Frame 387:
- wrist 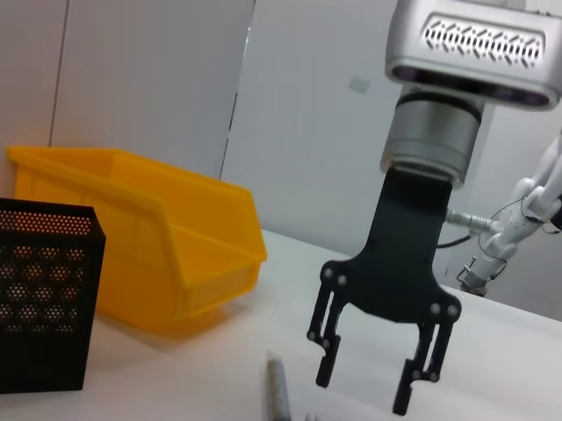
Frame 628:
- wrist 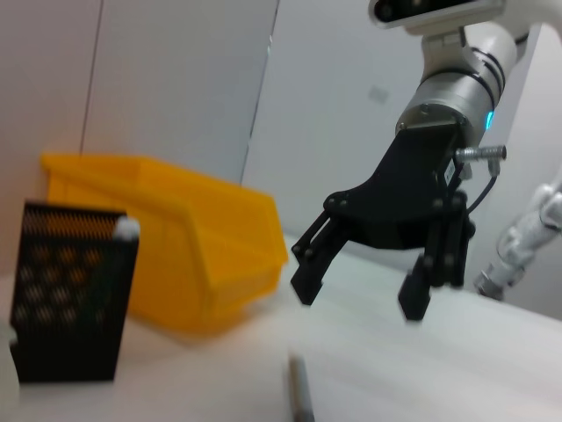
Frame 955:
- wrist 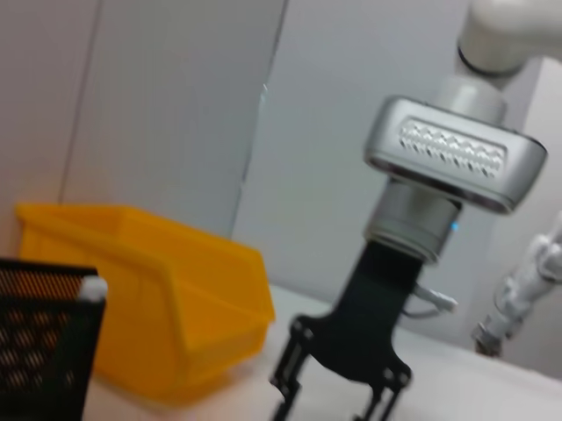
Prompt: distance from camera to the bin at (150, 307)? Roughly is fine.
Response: That's 422mm.

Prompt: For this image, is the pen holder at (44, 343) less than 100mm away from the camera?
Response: no

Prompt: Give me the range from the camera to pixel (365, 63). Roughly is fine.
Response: About 838mm from the camera.

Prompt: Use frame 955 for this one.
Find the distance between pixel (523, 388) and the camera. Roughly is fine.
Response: Roughly 676mm from the viewpoint.

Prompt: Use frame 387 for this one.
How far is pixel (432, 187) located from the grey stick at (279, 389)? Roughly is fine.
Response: My estimate is 187mm.

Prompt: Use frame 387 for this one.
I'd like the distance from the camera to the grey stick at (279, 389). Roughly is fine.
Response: Its depth is about 393mm.

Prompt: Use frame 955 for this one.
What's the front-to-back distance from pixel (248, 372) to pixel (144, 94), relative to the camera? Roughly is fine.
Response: By about 84mm.

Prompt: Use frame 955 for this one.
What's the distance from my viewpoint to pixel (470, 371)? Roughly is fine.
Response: Maybe 691mm.

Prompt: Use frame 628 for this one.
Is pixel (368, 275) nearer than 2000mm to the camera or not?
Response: yes

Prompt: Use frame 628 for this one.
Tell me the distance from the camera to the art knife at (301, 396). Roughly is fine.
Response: Roughly 391mm from the viewpoint.

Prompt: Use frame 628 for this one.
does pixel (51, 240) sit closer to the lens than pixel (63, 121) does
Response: yes

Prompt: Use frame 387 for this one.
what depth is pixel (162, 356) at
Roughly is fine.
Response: Pixel (162, 356) sits about 429mm away.

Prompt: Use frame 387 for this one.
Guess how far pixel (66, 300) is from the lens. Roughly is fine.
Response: It's 340mm away.

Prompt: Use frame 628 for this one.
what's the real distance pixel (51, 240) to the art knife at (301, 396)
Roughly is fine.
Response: Around 204mm, point to point.

